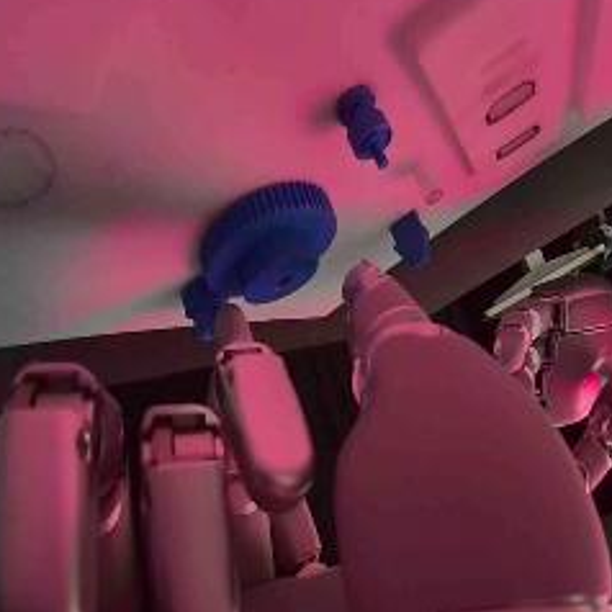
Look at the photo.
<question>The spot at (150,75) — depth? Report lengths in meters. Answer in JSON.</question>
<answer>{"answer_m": 0.071}</answer>
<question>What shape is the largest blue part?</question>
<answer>It is round, with a smaller round hub on one face.</answer>
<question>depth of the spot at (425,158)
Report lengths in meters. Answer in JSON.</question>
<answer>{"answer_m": 0.151}</answer>
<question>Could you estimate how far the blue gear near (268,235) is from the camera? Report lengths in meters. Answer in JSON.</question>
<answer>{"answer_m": 0.131}</answer>
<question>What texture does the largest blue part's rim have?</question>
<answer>Evenly spaced ridges or teeth</answer>
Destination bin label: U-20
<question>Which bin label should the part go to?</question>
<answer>U-20</answer>
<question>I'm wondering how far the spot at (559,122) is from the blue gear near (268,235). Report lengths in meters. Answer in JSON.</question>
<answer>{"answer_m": 0.150}</answer>
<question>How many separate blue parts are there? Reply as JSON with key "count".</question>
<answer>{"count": 4}</answer>
